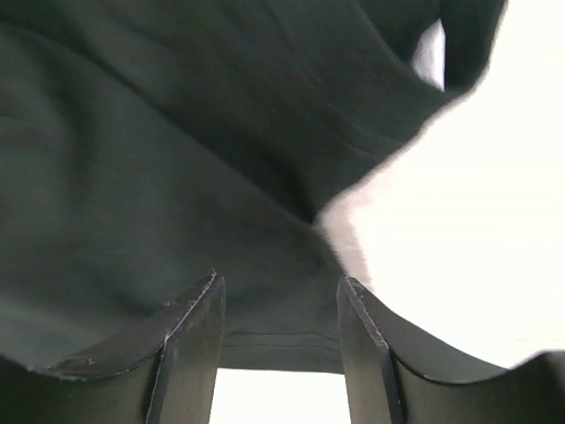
sensor-to-spot at (x=302, y=203) distance (mm) = 177
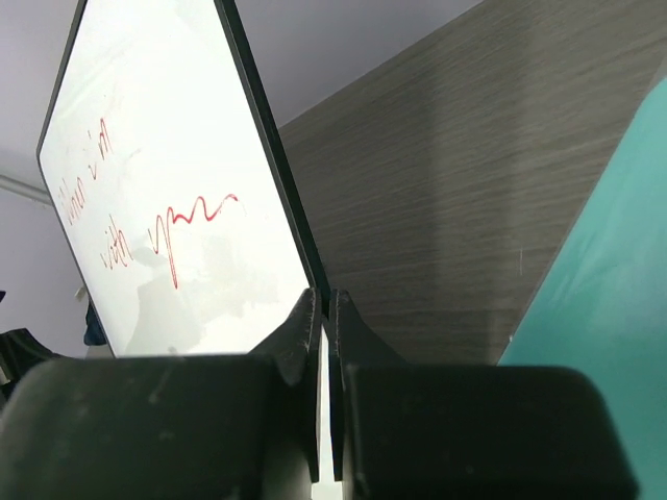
sensor-to-spot at (x=54, y=72) distance (mm) = 464
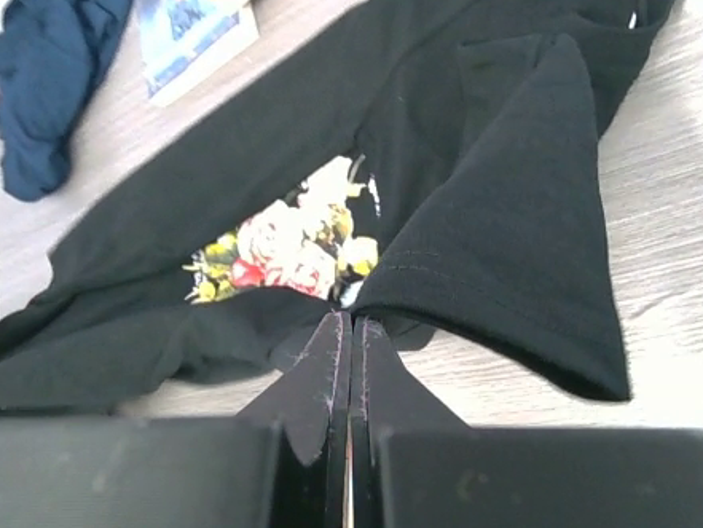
sensor-to-spot at (x=435, y=82) distance (mm) = 435
